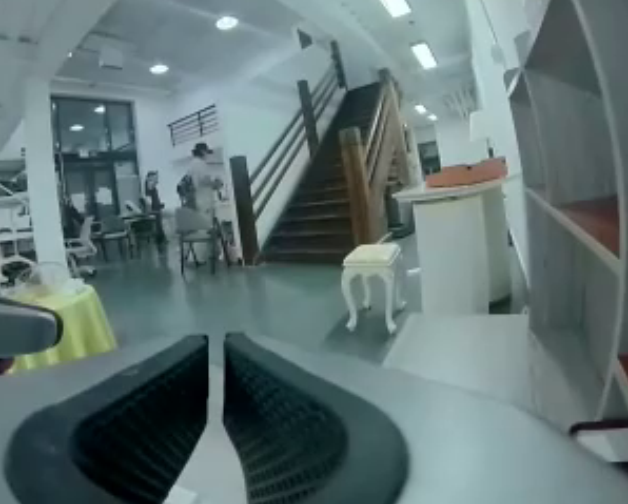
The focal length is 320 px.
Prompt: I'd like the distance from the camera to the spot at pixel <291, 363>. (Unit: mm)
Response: 91 millimetres from the camera.

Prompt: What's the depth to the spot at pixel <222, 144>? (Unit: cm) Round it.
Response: That's 338 centimetres.

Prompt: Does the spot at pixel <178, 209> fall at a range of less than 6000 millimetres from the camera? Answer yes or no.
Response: yes

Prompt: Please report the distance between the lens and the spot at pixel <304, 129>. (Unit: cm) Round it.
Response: I'd estimate 367 centimetres.

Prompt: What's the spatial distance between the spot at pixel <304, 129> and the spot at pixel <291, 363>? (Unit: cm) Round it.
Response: I'd say 387 centimetres.

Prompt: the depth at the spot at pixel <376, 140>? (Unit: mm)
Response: It's roughly 3535 millimetres from the lens.

